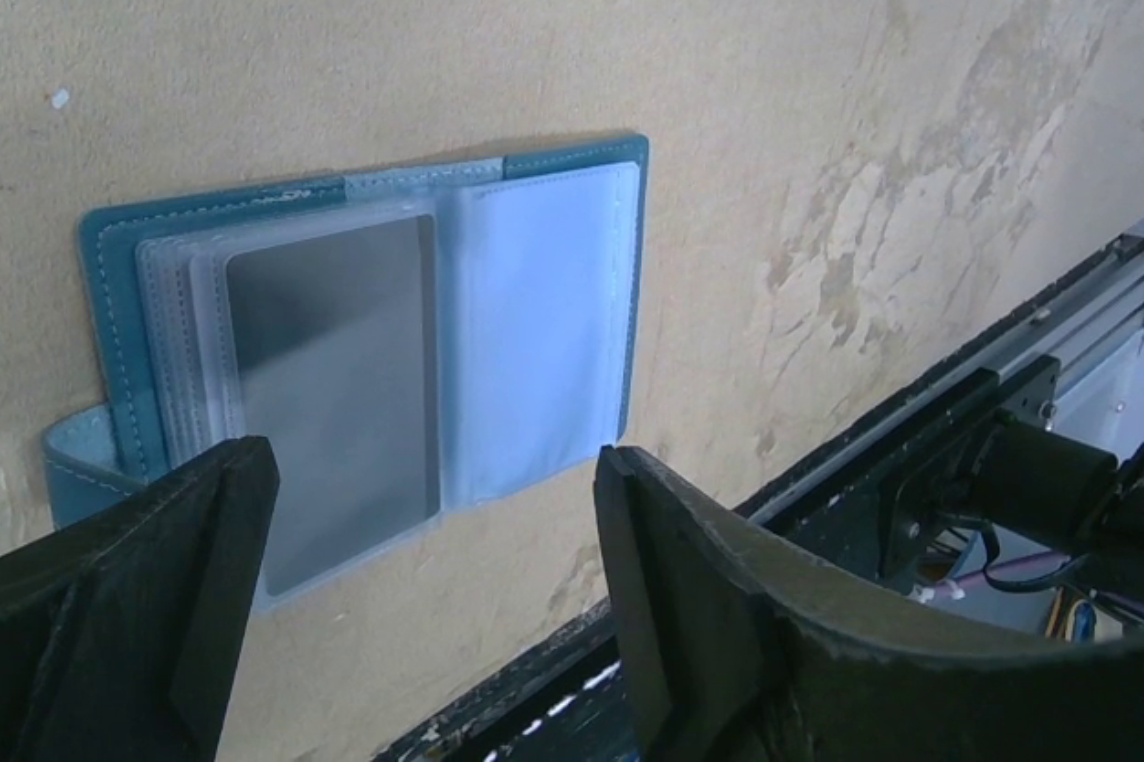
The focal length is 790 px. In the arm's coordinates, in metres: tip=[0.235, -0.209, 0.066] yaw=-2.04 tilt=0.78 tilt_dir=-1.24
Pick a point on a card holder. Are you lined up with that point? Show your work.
Card holder: at (379, 318)
Spot straight below the gripper: (332, 385)
Offset right in the image ≈ 0.013 m
Offset up in the image ≈ 0.013 m
Image right, in the arm's axes = (cos(yaw), sin(yaw)) = (cos(-2.04), sin(-2.04)) = (-0.452, -0.892)
Image up, in the arm's axes = (-sin(yaw), cos(yaw)) = (0.892, -0.452)
Move = offset right × image right + offset up × image up = 0.013 × (-0.452, -0.892) + 0.013 × (0.892, -0.452) = (0.006, -0.017) m
Target = tip + move = (0.235, -0.209) + (0.006, -0.017) = (0.241, -0.226) m
Length of the move = √(0.006² + (-0.017)²) = 0.018 m
Lined up (within 0.02 m)? 0.018 < 0.02, so yes
